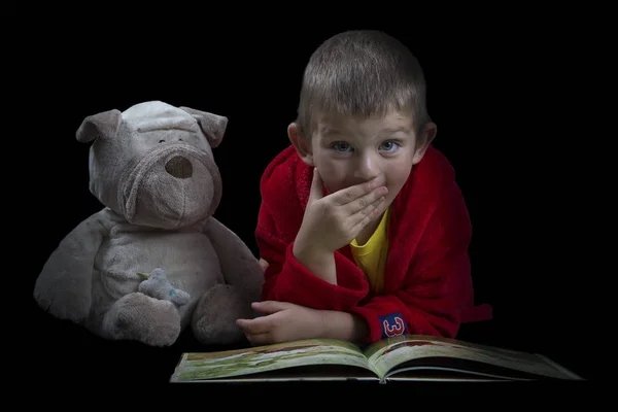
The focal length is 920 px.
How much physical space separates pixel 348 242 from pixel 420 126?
319 mm

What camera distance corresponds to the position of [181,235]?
7.67 feet

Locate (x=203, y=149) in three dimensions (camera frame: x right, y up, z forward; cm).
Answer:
(-27, 14, 232)

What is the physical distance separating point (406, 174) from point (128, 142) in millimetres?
687

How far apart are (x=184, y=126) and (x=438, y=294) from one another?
0.75 m

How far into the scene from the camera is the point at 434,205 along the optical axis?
2240 millimetres

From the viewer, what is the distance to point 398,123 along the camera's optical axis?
80.0 inches

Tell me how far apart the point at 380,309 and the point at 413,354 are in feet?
0.99

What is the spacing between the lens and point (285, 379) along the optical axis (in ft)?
5.81

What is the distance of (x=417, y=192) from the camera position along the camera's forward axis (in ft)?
7.33

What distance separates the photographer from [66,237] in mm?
2322

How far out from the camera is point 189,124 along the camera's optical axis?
2.32 metres

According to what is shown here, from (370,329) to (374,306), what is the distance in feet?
0.26

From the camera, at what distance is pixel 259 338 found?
2102 mm

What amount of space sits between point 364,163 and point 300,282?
322 millimetres

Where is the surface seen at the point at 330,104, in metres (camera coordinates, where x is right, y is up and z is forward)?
(0.05, 0.22, 2.03)

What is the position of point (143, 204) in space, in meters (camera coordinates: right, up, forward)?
(-0.40, 0.00, 2.24)

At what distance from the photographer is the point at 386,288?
227 cm
